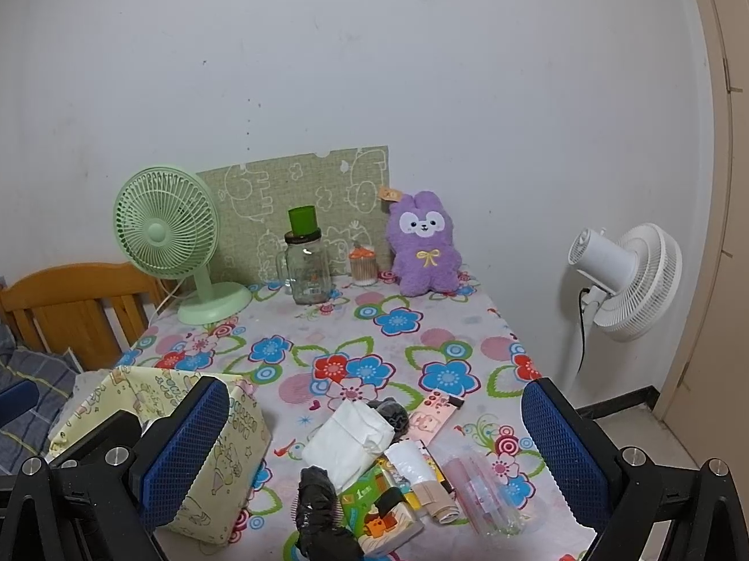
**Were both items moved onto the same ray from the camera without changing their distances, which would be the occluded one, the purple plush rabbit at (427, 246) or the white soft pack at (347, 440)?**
The purple plush rabbit.

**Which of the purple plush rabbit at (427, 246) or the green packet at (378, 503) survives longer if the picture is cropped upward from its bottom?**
The purple plush rabbit.

